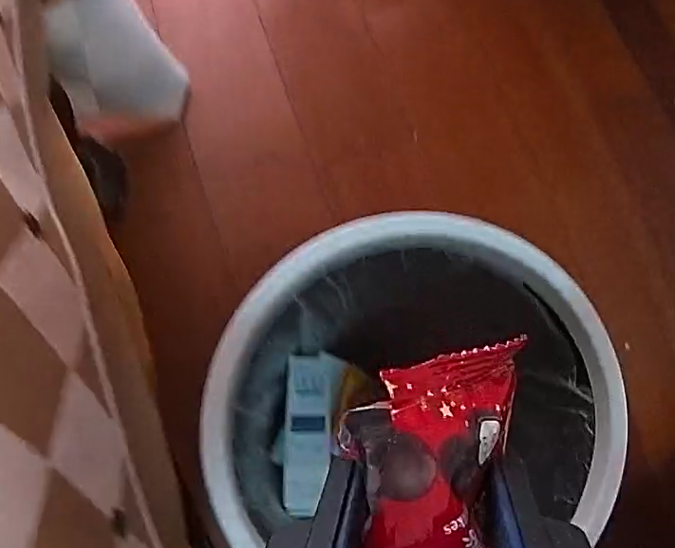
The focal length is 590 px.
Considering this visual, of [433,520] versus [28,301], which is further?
[28,301]

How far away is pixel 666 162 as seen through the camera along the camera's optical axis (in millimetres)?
704

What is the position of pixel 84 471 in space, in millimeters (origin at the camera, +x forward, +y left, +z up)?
(185, 92, -67)

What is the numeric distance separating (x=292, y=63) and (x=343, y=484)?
63.5cm

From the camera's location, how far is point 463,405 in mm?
119

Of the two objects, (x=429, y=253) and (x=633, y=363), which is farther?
(x=633, y=363)

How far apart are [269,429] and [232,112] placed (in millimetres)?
373

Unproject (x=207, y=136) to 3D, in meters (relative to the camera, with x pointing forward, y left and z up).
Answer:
(0.633, 0.148, 0.155)

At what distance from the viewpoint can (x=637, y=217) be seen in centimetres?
67.7

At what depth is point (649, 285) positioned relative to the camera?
65.8cm

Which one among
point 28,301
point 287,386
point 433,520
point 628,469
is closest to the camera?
point 433,520

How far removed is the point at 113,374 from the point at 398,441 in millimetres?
184

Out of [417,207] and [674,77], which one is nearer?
[417,207]

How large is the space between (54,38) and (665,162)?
740mm

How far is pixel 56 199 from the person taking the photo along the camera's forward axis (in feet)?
0.883

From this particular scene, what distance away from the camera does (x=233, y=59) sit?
658mm

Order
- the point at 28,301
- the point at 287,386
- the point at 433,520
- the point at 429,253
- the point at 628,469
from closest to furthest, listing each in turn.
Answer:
the point at 433,520 < the point at 28,301 < the point at 429,253 < the point at 287,386 < the point at 628,469

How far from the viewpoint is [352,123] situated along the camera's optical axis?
65.6cm

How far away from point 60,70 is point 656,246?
70.3cm

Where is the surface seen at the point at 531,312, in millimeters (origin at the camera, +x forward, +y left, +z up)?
(361, -124, -24)

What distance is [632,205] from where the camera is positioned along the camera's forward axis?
68.0 centimetres

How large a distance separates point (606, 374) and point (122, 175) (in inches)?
20.34

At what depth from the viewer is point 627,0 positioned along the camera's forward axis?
76.8 centimetres
